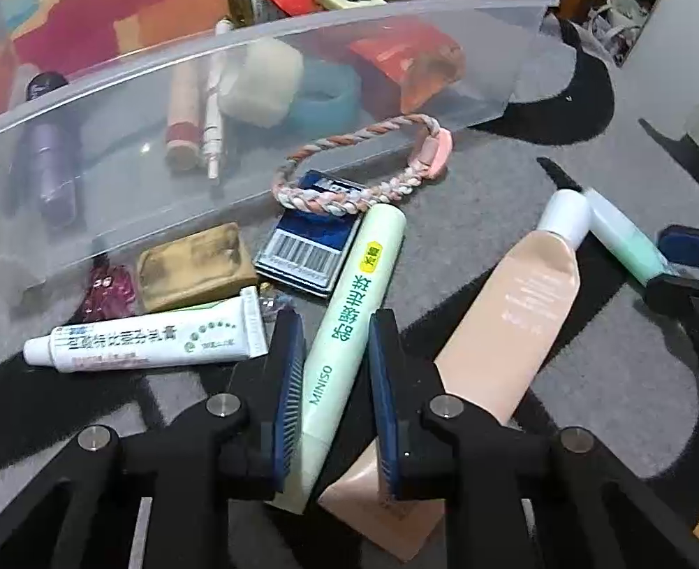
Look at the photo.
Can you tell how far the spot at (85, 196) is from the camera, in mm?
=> 119 mm
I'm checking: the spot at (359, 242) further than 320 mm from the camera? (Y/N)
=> N
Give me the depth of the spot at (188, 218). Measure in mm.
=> 154 mm
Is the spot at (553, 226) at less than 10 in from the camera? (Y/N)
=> Y
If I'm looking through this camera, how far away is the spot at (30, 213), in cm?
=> 11.0 cm
